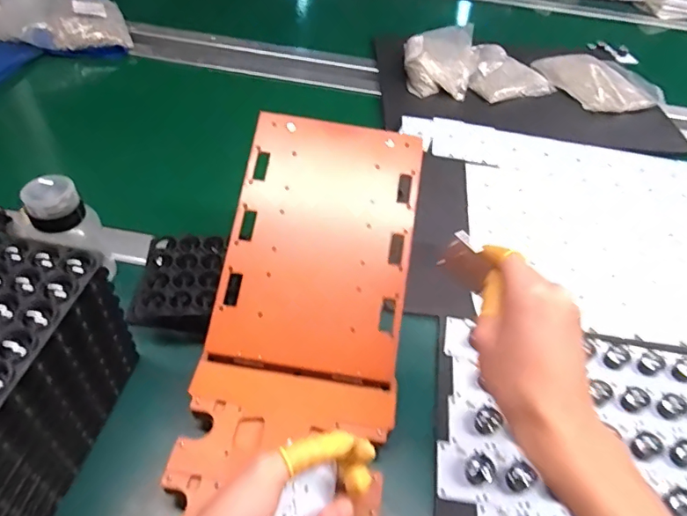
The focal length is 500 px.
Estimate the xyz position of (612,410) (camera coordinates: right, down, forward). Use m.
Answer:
(0.245, 0.139, 0.451)

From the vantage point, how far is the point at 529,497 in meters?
0.396

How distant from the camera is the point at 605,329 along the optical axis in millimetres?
518

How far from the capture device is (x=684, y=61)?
3.911 feet

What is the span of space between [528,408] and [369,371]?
0.142 m

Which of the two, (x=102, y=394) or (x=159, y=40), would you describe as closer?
(x=102, y=394)

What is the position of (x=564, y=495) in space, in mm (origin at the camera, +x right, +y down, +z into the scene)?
(126, 136, 284)

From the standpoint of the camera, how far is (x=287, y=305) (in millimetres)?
431

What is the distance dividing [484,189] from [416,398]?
1.083ft

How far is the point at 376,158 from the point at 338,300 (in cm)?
14.1

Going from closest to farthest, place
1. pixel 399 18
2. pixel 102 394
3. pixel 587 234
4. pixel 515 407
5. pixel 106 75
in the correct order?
pixel 515 407, pixel 102 394, pixel 587 234, pixel 106 75, pixel 399 18

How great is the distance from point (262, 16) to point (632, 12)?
34.96 inches

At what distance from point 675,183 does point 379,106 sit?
44.7 centimetres

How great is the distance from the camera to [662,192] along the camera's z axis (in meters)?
0.690

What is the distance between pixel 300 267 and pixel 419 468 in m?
0.196

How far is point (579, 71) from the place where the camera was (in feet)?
2.810

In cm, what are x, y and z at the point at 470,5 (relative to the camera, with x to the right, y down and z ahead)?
(30.8, -61.3, 120.6)

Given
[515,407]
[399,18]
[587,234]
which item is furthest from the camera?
[399,18]

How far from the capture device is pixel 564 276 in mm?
573

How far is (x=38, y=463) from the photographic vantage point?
33.3 cm

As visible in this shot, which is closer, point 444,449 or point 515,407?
point 515,407

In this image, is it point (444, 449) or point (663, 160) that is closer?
point (444, 449)

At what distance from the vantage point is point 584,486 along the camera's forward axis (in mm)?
277
